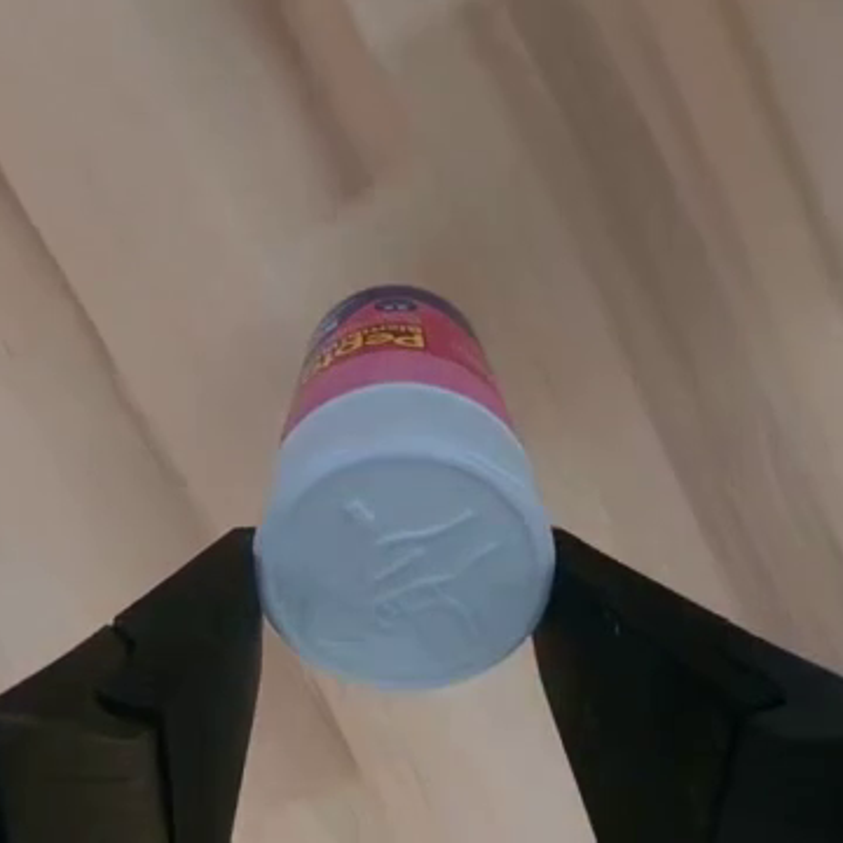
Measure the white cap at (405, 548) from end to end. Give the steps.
True size: about 3.8 cm
Opposite edges: (405, 385), (405, 687)
Apparent size = 687 - 385 = 302 px
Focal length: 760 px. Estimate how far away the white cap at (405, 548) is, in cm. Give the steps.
Depth = focal length * true size / apparent size = 760 * 3.8 / 302 = 9.6 cm
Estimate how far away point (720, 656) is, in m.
0.068
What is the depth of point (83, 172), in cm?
18.9
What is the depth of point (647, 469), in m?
0.188
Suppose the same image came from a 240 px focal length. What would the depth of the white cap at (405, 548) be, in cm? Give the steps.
Depth = focal length * true size / apparent size = 240 * 3.8 / 302 = 3.0 cm
